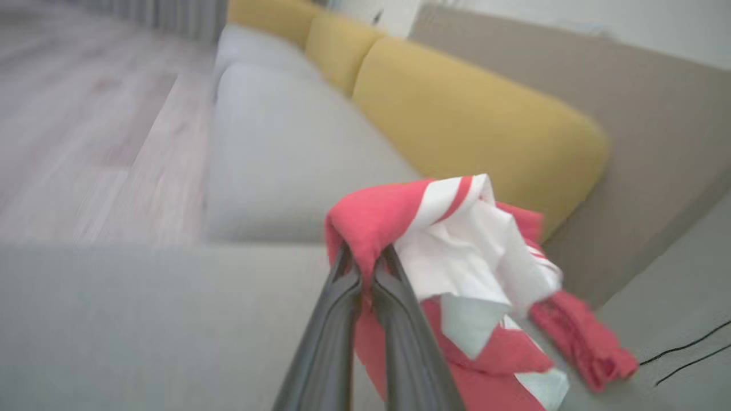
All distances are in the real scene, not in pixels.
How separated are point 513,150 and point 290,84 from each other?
0.88 m

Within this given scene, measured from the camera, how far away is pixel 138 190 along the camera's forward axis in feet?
2.87

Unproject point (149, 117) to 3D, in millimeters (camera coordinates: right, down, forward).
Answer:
(-986, -457, 1232)

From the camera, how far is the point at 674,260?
0.68 meters

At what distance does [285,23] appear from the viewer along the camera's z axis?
2.18 m

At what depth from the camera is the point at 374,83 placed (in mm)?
1275

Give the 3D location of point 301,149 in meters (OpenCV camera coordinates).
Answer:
(-0.160, -0.169, 0.682)

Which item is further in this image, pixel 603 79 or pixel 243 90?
pixel 243 90

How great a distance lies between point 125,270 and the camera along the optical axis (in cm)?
29.3

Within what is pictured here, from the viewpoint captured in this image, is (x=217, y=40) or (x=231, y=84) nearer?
(x=231, y=84)

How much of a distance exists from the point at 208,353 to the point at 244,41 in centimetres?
180.9

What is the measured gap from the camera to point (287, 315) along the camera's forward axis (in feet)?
1.00

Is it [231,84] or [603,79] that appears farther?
[231,84]

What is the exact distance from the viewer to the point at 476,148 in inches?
29.49

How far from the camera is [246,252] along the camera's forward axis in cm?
37.7

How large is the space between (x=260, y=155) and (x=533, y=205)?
25.80 inches

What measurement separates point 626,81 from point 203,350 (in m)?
1.07
